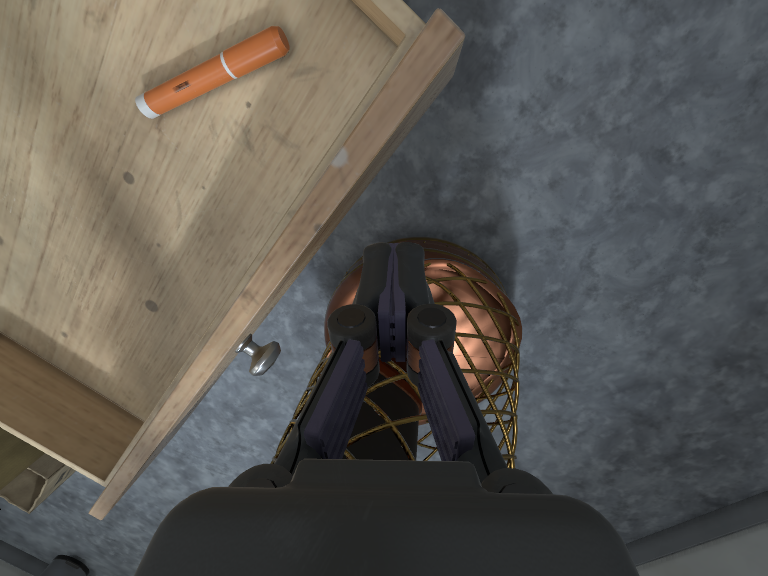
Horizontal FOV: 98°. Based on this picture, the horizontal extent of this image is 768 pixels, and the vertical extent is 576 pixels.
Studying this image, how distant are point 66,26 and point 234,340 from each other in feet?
0.867

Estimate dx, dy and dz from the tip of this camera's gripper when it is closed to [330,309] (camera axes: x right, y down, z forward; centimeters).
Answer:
(-15.4, 6.2, 80.7)

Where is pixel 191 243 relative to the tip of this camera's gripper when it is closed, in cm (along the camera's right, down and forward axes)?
(-18.1, -4.0, 17.2)

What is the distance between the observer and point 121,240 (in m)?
0.318

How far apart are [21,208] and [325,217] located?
1.132 feet

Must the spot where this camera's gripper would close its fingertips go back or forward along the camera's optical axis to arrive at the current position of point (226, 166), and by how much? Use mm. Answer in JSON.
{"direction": "forward", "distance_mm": 137}

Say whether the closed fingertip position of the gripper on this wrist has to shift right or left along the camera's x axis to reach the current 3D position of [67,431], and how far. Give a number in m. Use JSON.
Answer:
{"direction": "left", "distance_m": 0.356}

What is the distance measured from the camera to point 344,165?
0.165 meters

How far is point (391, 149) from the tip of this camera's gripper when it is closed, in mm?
119

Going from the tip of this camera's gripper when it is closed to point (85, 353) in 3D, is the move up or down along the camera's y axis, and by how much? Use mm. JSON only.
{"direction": "down", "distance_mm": 77}

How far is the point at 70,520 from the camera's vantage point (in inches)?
81.48

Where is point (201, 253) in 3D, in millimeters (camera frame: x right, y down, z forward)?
(-169, -32, 311)

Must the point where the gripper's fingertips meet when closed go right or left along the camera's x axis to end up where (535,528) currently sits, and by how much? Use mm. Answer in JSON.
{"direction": "right", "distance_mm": 17}

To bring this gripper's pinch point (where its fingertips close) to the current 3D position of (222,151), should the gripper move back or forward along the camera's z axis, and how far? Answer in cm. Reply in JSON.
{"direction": "forward", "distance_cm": 13.2}

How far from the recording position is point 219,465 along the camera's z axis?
1618 mm

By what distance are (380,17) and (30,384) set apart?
514mm

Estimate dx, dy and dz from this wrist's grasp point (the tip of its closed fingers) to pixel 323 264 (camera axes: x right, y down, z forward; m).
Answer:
(-0.200, -0.075, 0.949)

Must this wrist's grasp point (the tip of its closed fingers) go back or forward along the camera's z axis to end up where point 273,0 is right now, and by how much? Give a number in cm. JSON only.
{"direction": "forward", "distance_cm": 8.6}

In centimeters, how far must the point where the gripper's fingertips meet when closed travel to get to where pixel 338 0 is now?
20.4

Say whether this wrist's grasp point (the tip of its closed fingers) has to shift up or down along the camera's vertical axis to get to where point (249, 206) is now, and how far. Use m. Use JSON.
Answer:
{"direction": "up", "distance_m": 0.068}
